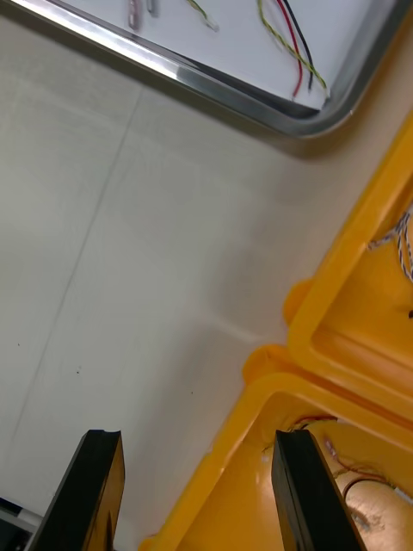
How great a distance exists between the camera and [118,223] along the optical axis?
0.285 metres

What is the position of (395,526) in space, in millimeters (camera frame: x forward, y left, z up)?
(325, -189, -242)

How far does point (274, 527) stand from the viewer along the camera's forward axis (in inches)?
13.27

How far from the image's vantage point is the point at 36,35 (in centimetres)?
26.0

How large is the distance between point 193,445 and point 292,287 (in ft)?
0.589

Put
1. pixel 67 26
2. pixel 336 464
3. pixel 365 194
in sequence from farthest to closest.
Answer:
pixel 336 464, pixel 67 26, pixel 365 194

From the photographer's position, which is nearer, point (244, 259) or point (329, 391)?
point (329, 391)

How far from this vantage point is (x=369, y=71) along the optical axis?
8.88 inches

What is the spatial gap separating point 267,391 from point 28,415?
0.801 feet

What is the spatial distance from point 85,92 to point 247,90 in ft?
0.416

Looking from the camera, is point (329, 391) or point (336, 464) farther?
point (336, 464)

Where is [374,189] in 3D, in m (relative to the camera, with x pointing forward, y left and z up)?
(0.201, -0.105, 0.051)

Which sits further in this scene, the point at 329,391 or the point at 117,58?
the point at 117,58

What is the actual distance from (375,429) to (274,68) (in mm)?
272

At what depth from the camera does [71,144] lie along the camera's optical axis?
0.902 feet

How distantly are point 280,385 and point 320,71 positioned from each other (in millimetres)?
230

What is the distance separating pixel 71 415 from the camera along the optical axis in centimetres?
32.9

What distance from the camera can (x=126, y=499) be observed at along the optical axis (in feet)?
1.149

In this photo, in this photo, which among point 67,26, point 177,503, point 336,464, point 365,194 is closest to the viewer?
point 365,194

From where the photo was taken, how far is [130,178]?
0.277m

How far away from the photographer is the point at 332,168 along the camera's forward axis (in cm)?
26.3

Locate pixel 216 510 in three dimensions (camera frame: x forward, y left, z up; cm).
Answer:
(34.0, -1.7, -23.8)

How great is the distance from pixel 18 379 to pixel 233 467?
0.738 ft
